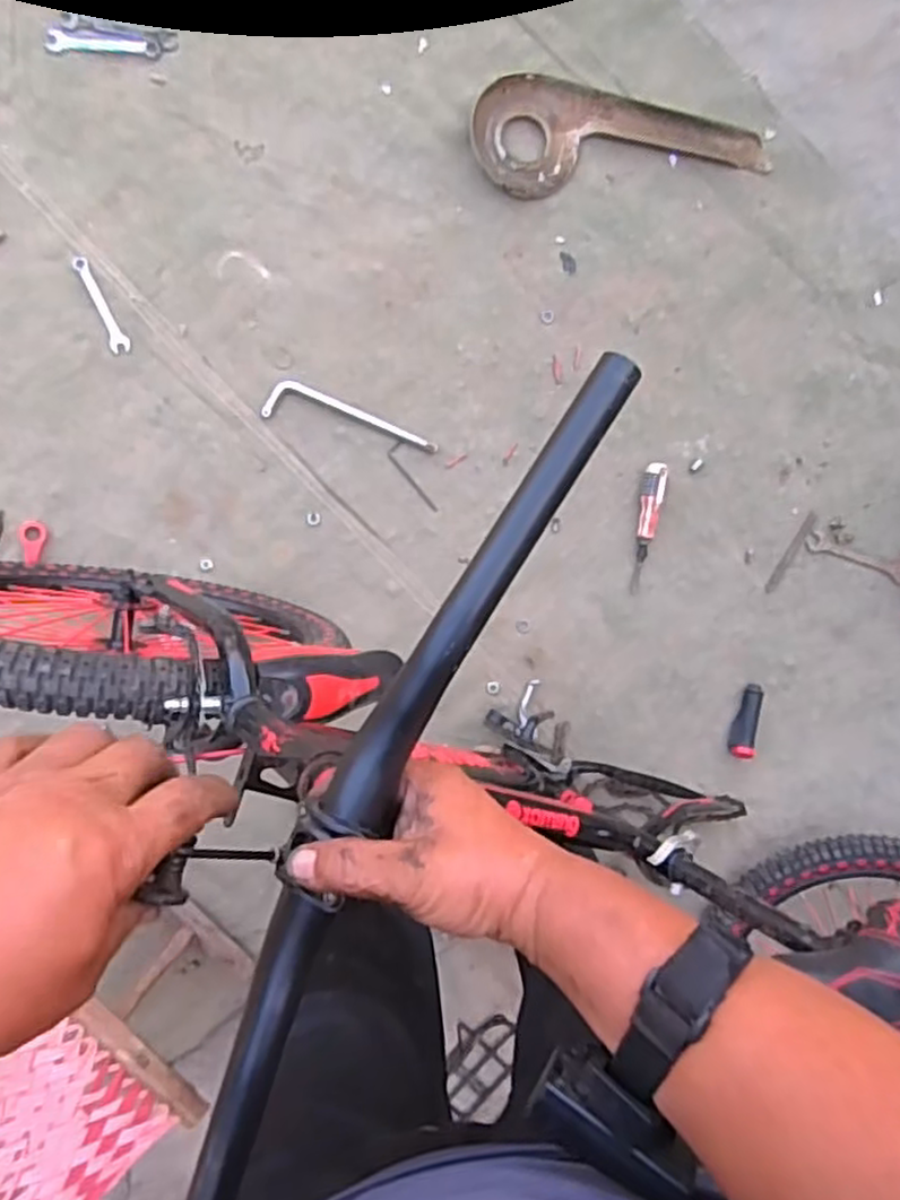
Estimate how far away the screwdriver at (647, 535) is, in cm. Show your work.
Opposite edges: (658, 462), (634, 593)
Real span across the view ≈ 20.0 cm
Apparent span = √((658 − 634)² + (593 − 462)²) = 133 px
Focal length ≈ 790 px
Depth = focal length × real span / apparent span = 790 × 20.0 / 133 = 118.8 cm
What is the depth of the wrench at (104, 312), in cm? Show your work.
Opposite edges: (78, 256), (124, 354)
Real span across the view ≈ 15.2 cm
Apparent span = √((124 − 78)² + (354 − 256)²) = 108 px
Depth = focal length × real span / apparent span = 790 × 15.2 / 108 = 111.2 cm
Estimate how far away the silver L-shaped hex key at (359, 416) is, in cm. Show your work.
Opposite edges: (260, 410), (437, 447)
Real span across the view ≈ 26.2 cm
Apparent span = √((437 − 260)² + (447 − 410)²) = 181 px
Depth = focal length × real span / apparent span = 790 × 26.2 / 181 = 114.4 cm
